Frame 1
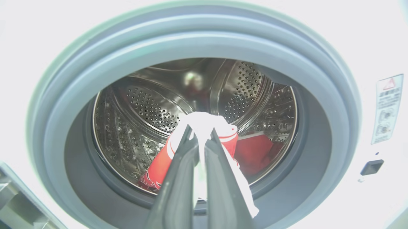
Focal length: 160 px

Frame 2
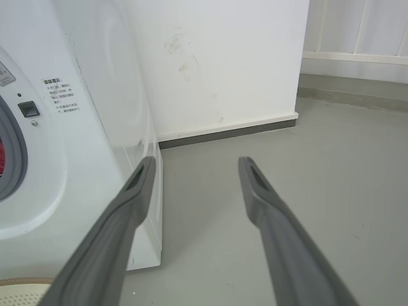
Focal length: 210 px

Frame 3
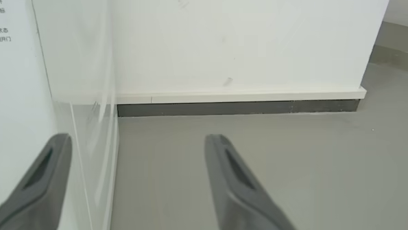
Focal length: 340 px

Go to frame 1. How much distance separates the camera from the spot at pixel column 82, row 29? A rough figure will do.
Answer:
96 mm.
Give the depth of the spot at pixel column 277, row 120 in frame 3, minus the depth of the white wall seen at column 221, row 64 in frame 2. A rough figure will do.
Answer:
158 mm.
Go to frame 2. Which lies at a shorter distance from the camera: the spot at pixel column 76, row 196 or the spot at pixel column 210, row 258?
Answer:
The spot at pixel column 76, row 196.
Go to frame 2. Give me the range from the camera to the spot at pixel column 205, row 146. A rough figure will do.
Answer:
1031 mm.
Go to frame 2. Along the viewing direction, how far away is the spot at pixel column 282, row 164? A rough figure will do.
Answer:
862 mm.
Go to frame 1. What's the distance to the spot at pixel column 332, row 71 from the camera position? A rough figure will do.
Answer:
109 mm.
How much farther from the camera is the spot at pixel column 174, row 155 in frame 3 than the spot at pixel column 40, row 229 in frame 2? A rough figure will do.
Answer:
457 mm.
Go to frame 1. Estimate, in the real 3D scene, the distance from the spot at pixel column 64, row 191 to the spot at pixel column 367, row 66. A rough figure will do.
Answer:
301 mm.
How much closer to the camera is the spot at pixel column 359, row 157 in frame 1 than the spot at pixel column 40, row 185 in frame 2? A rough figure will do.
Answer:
206 mm.
